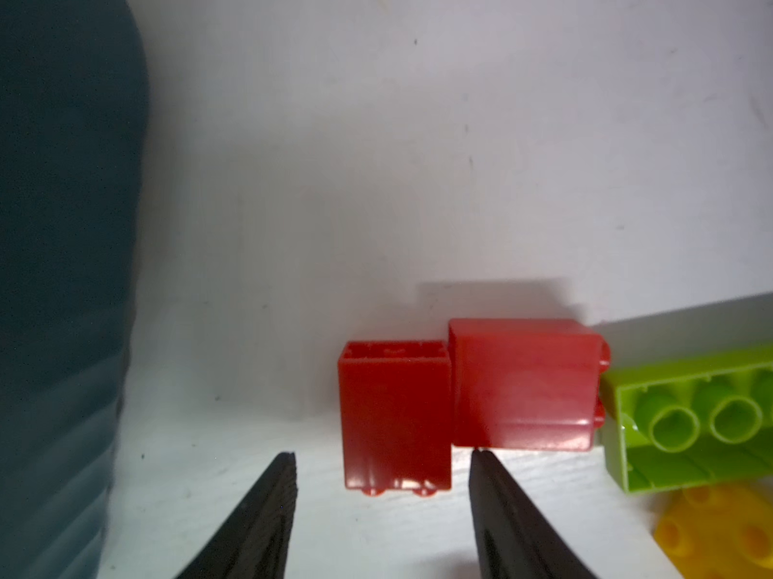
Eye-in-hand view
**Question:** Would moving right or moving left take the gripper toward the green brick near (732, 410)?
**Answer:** right

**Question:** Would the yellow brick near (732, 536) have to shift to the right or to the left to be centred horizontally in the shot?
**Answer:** left

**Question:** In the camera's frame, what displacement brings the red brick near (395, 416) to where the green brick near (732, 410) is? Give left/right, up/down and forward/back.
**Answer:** 0.095 m right, then 0.001 m up, then 0.000 m back

